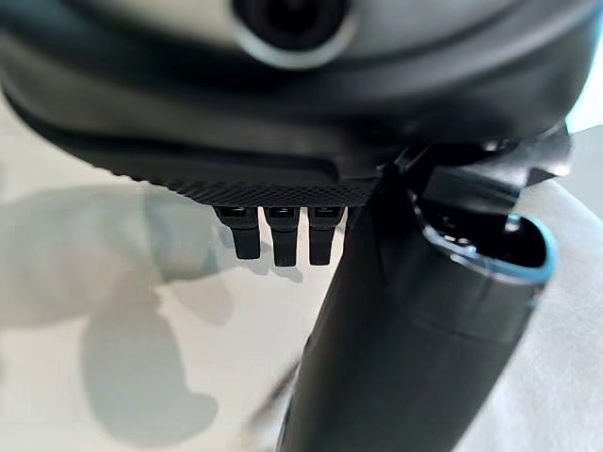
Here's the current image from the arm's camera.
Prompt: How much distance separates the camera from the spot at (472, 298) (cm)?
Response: 5.9 cm

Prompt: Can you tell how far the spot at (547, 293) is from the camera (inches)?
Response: 8.1 in

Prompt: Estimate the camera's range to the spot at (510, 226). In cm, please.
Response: 6.3 cm

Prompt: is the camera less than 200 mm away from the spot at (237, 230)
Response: yes

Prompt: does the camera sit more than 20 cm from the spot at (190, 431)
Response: no

